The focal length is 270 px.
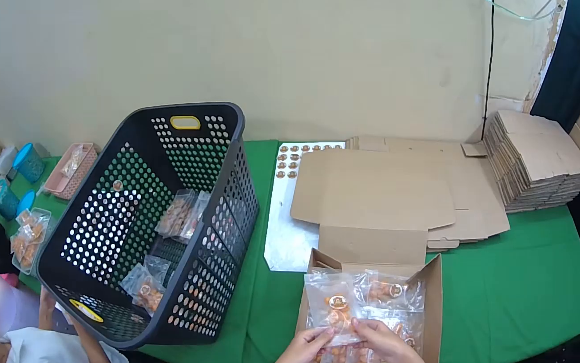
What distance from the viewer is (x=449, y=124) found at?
83.9cm

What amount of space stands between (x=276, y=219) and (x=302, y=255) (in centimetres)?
14.9

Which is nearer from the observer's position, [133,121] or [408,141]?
[133,121]

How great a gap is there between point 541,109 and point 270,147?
3.677 ft

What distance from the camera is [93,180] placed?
613mm

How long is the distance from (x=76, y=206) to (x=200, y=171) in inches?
16.03

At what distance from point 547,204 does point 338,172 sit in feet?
2.830

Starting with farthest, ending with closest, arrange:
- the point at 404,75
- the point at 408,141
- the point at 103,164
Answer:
the point at 408,141
the point at 404,75
the point at 103,164

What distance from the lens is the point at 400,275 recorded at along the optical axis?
64.7 cm

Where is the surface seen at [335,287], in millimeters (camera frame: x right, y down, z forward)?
(91, 215, 519)

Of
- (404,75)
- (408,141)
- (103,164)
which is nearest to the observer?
(103,164)

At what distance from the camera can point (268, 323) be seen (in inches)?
24.76

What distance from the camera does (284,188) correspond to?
89.5 cm

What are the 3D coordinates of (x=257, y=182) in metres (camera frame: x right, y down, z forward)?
(-0.110, 0.005, 0.924)

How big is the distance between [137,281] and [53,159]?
1411 mm

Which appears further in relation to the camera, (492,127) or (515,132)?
(492,127)

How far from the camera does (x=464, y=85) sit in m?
0.711

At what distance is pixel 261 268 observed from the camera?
725mm

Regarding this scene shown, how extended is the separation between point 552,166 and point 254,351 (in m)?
1.049

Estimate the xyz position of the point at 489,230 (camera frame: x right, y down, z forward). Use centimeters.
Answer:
(59.5, 15.6, 64.5)

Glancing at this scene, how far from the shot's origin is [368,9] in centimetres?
59.5

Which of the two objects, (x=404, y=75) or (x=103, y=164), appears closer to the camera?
(x=103, y=164)

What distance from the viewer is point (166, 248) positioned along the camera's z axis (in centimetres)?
83.4
